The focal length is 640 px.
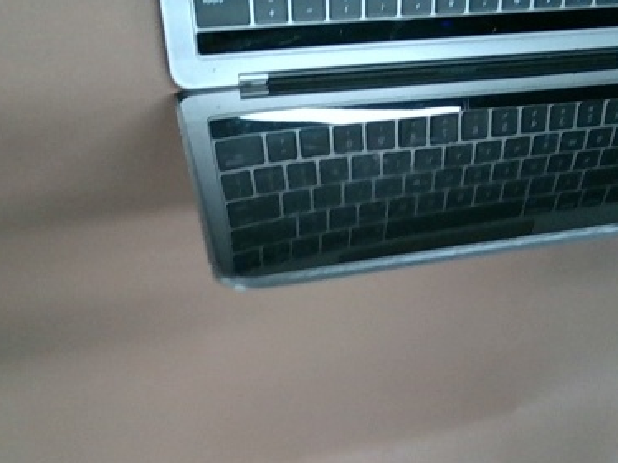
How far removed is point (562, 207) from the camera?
0.671ft

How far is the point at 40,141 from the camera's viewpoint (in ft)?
1.057

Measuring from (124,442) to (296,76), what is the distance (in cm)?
25.2

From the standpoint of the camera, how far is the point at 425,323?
423 millimetres

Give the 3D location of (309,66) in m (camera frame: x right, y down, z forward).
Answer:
(0.000, -0.084, 0.335)

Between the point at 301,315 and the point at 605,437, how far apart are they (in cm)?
29.7

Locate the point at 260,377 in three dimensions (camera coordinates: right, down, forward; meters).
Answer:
(-0.032, 0.095, 0.409)

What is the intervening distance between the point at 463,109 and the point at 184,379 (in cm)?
23.3

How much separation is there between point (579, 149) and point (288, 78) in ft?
0.497

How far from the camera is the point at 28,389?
37.3cm

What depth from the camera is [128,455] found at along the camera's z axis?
1.340 ft

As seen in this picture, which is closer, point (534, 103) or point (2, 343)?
point (534, 103)

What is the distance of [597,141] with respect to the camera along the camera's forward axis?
0.255 meters

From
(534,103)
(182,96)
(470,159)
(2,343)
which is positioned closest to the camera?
(470,159)

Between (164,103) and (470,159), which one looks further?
(164,103)

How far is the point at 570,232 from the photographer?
0.191 meters

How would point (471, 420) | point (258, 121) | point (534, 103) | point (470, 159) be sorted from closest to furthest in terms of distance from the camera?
point (470, 159), point (258, 121), point (534, 103), point (471, 420)

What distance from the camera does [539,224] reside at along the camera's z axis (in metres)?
0.194

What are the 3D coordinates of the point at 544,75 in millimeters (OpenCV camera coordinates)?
(125, -83, 347)

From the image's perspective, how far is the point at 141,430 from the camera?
40.3 cm

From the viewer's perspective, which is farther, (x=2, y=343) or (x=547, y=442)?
(x=547, y=442)

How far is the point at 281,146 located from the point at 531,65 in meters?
0.186

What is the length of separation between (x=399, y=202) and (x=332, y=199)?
0.069ft
